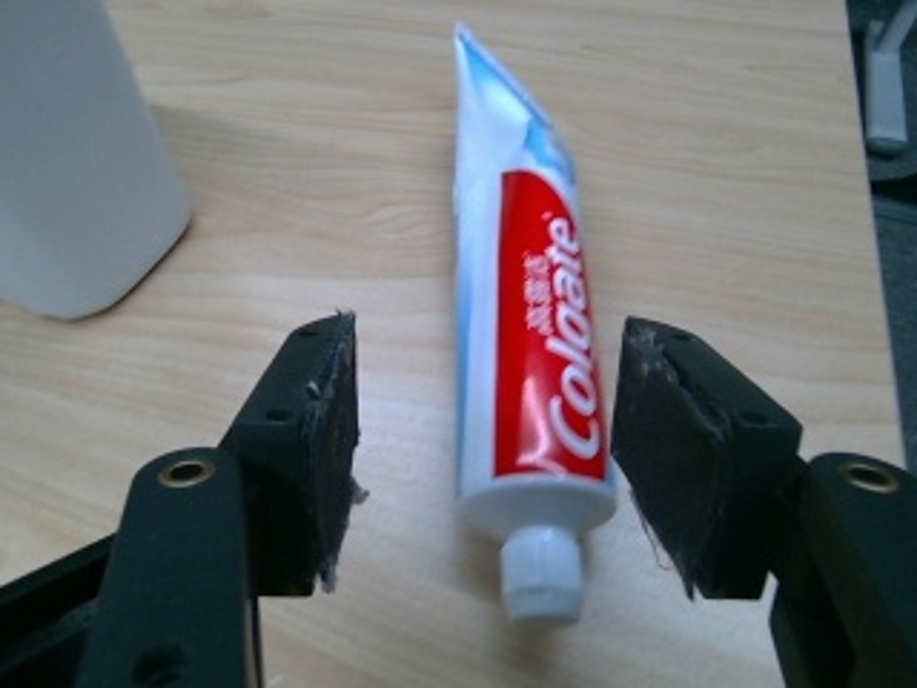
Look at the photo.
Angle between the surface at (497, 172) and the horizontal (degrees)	28°
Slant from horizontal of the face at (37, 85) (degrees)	86°
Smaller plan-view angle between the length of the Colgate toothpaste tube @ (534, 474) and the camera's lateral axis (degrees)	89°
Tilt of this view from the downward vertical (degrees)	36°
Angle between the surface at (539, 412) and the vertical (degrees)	85°
